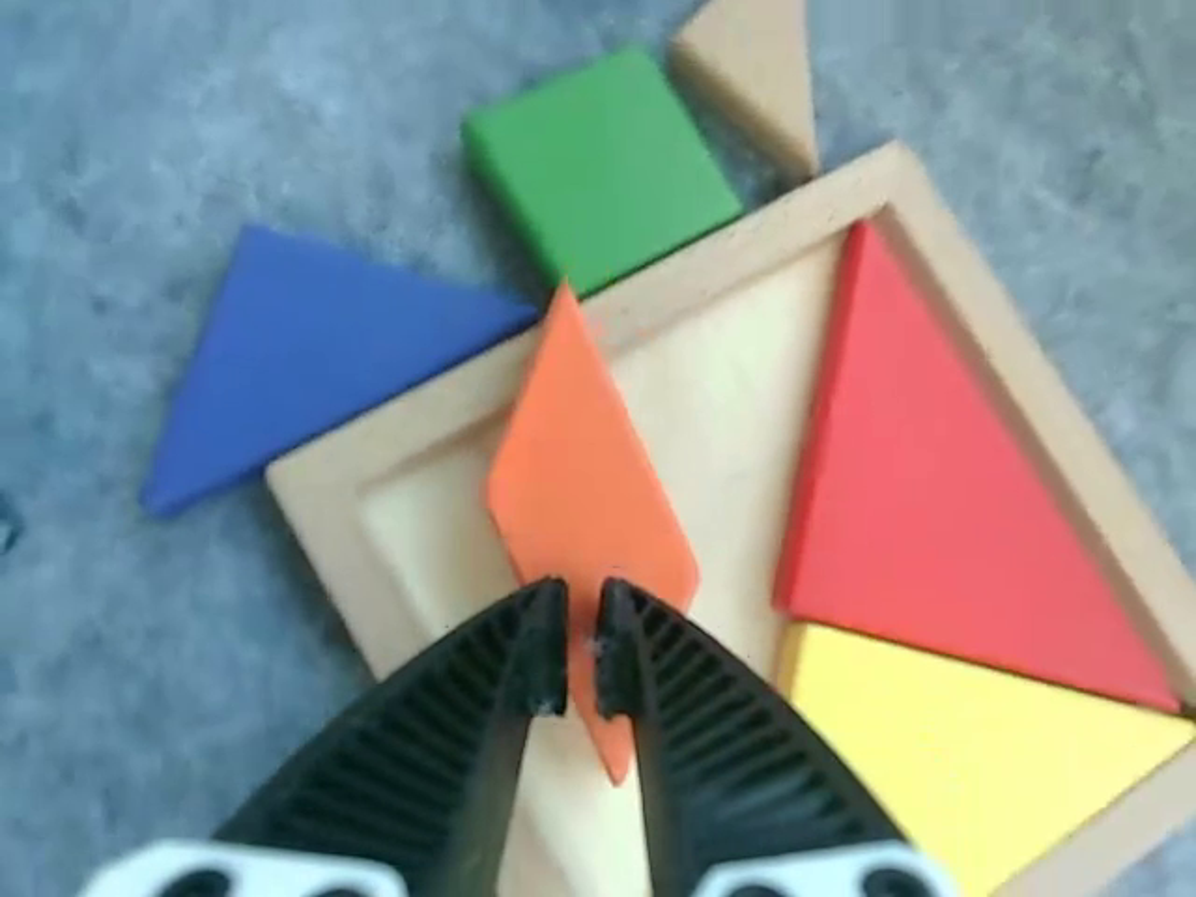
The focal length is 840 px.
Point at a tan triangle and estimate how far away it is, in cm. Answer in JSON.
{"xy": [757, 77], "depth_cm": 12.7}
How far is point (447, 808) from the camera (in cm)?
7.1
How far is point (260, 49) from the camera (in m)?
0.119
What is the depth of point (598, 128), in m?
0.119
